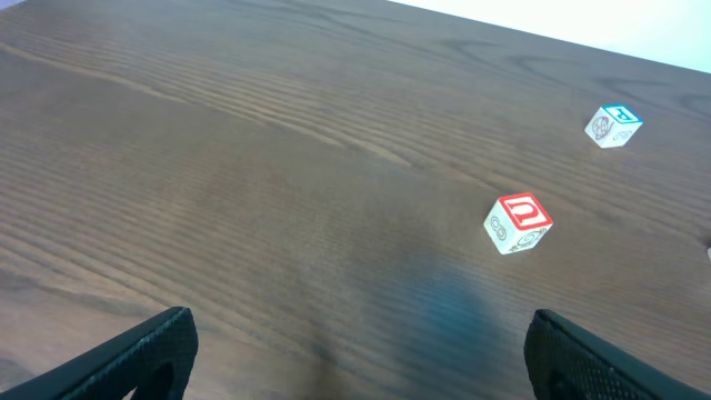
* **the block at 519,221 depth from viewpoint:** 0.25 m
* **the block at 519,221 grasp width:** 0.04 m
